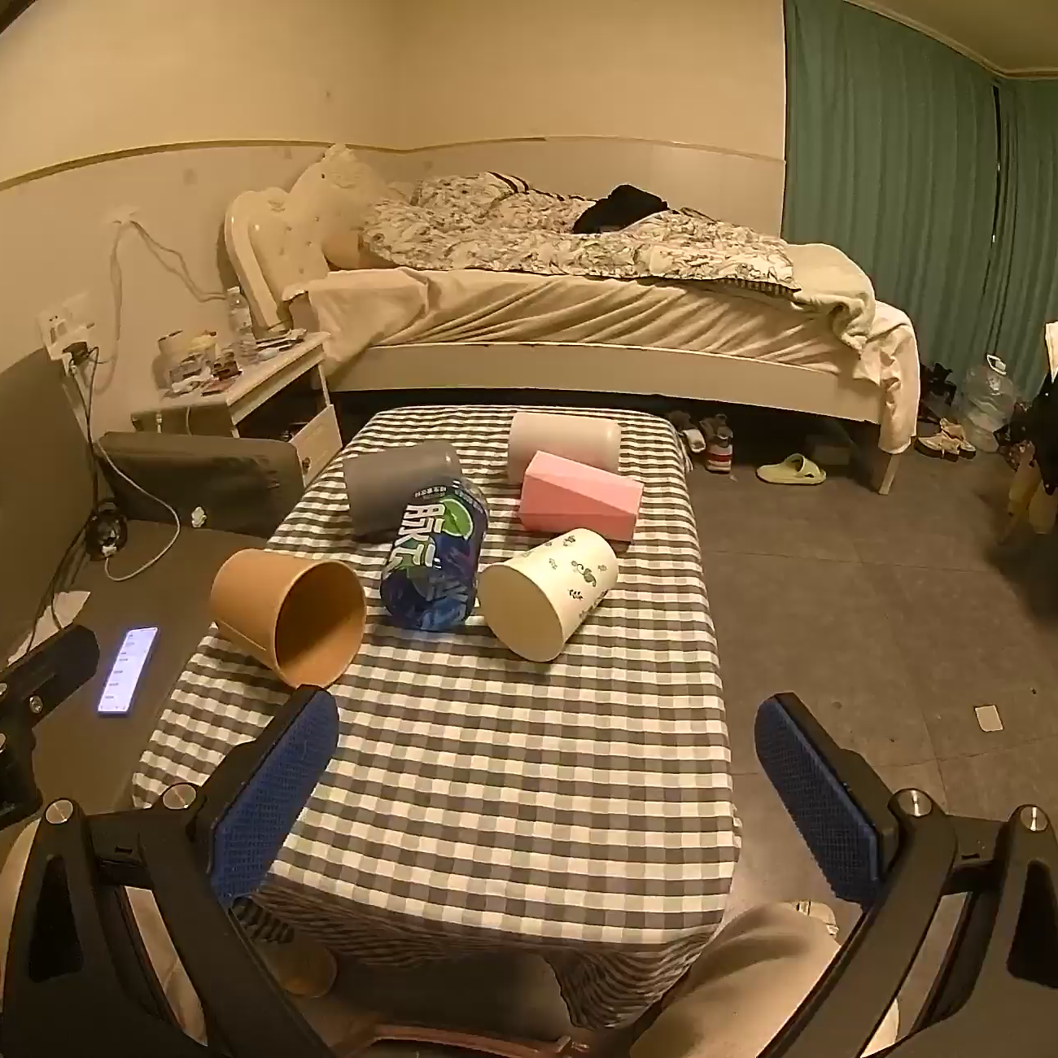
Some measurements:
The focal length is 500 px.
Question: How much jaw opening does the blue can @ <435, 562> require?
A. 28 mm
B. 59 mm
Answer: B. 59 mm

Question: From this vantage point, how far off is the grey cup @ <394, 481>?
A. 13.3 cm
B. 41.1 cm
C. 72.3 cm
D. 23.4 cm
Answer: B. 41.1 cm

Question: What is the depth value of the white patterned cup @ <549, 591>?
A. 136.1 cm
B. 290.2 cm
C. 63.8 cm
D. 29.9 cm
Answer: D. 29.9 cm

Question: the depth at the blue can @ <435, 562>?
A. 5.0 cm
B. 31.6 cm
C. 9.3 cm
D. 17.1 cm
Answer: B. 31.6 cm

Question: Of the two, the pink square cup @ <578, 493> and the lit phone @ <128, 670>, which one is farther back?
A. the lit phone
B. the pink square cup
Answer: A. the lit phone

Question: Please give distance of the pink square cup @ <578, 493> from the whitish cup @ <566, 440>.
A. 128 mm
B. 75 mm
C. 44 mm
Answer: B. 75 mm

